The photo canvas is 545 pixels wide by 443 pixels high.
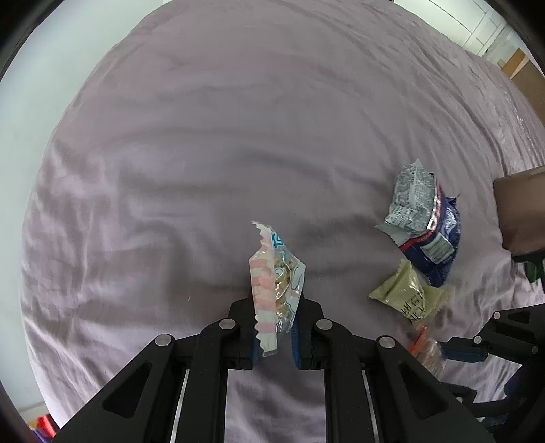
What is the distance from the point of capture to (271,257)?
86 mm

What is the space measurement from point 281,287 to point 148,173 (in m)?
0.121

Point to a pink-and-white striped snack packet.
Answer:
[276,286]

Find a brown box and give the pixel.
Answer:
(521, 211)

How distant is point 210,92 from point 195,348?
0.594 feet

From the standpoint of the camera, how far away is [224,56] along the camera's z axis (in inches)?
6.26

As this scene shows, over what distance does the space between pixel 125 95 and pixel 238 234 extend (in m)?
0.200

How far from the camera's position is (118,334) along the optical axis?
100 mm

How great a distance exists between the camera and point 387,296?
0.370 feet

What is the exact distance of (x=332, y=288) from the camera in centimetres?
11.9

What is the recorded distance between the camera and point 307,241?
124 millimetres

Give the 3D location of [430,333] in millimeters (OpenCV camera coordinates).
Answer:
(123, 81, 114)

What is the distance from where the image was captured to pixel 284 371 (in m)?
0.104

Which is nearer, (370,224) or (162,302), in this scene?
(162,302)

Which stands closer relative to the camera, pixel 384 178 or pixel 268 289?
pixel 268 289

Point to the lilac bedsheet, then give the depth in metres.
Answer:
(204, 153), 0.132 metres

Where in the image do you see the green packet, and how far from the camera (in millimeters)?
[405, 293], 108 millimeters

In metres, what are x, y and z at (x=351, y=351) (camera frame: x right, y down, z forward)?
(0.027, 0.043, 0.061)

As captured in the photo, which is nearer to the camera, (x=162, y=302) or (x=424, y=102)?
(x=162, y=302)

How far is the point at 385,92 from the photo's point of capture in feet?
0.533

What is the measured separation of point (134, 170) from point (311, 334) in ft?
0.510
